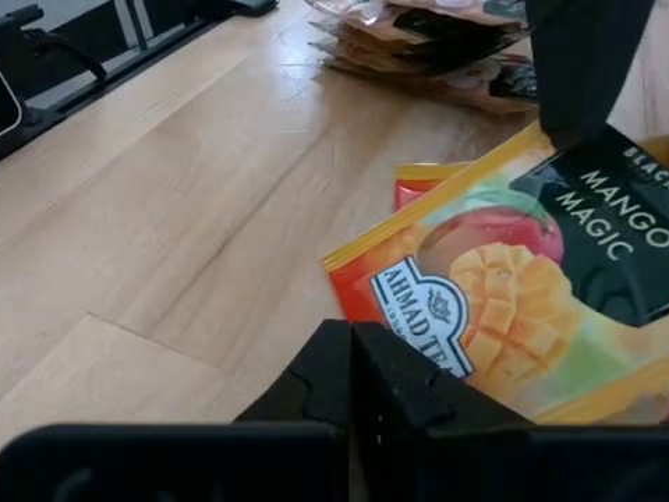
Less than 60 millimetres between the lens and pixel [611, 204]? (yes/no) No.
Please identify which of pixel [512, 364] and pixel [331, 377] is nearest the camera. Pixel [331, 377].
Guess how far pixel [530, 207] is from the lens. Approximately 126 millimetres.
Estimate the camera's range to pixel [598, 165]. Approximately 126 millimetres.
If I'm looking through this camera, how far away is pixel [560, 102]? Approximately 131 millimetres.
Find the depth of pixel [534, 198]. Approximately 127 millimetres.
